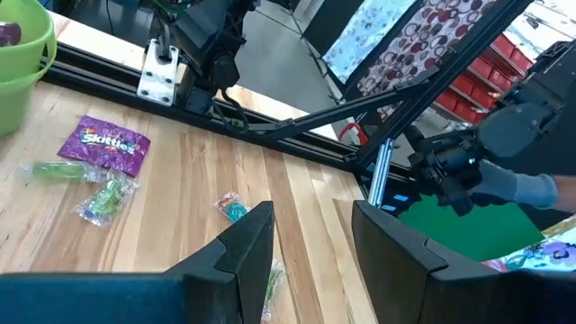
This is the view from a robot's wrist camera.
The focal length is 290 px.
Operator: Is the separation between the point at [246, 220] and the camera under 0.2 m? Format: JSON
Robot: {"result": true}
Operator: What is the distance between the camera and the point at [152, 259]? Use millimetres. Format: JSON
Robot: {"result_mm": 297}
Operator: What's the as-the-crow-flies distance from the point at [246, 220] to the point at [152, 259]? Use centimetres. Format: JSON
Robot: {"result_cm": 26.0}
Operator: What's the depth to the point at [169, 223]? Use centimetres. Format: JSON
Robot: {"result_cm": 33.5}
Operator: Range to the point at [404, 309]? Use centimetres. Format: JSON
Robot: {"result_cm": 6.9}
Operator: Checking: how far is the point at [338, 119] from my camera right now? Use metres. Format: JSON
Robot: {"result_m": 0.525}
